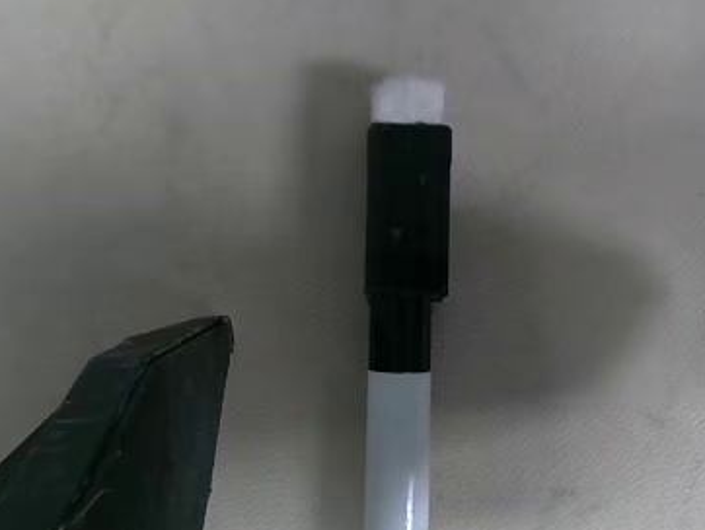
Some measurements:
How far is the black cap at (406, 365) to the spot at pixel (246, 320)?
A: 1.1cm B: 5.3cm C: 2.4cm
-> C
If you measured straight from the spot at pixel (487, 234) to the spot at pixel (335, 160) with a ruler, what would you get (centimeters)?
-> 2.5cm
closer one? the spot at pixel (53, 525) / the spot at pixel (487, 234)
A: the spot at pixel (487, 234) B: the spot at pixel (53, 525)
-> B
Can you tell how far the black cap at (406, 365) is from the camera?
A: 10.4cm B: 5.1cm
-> A
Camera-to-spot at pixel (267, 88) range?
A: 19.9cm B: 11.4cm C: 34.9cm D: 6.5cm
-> B
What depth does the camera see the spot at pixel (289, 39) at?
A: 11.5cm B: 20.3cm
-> A
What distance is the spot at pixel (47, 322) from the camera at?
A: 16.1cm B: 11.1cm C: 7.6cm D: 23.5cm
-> B
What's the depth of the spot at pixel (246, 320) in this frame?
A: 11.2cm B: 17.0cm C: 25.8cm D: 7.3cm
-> A
